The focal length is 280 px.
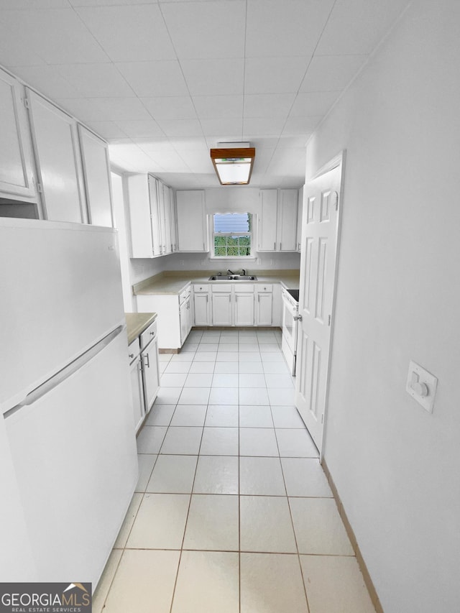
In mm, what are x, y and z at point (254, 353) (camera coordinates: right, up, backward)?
(347, -674, -4039)

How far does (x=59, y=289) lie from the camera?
1023 millimetres

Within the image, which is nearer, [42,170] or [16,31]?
[16,31]

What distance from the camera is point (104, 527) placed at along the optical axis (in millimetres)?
1323

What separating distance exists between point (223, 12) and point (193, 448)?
2.52m

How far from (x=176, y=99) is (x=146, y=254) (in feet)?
7.51

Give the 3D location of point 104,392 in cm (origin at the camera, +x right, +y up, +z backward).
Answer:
(-61, -42, -136)

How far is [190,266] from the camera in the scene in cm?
535

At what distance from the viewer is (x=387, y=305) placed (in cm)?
118

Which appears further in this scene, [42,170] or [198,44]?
[42,170]

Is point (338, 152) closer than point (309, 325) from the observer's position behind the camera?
Yes

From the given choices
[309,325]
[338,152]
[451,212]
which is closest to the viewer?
[451,212]

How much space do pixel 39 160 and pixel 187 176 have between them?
2516 mm

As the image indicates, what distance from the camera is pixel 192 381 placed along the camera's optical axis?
3252 millimetres

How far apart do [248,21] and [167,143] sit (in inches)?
60.6

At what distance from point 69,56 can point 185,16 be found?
2.00ft

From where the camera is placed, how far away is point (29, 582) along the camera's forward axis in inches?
33.2

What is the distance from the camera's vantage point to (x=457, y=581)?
785 mm

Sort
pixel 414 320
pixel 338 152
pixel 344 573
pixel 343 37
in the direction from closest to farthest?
pixel 414 320, pixel 343 37, pixel 344 573, pixel 338 152

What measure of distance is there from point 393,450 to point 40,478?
4.21 ft

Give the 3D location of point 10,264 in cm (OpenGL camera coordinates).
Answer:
(-64, 12, -82)

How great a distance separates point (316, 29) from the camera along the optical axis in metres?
1.12

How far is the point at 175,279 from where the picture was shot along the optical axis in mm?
5121
